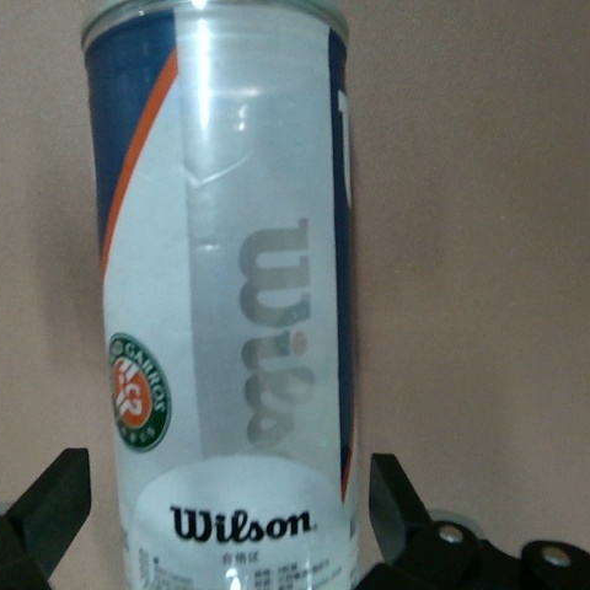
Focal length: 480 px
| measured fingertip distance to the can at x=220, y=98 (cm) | 12.2 |
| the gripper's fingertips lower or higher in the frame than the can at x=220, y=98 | lower |
